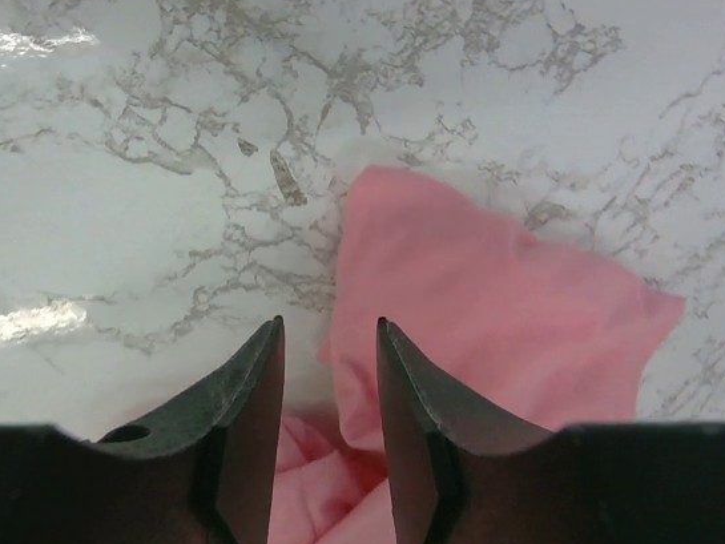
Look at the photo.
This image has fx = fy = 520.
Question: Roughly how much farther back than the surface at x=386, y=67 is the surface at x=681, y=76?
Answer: 60 millimetres

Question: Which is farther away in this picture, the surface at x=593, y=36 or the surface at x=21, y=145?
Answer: The surface at x=593, y=36

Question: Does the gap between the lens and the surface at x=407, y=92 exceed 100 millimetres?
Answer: Yes

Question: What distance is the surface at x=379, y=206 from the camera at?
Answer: 217 millimetres

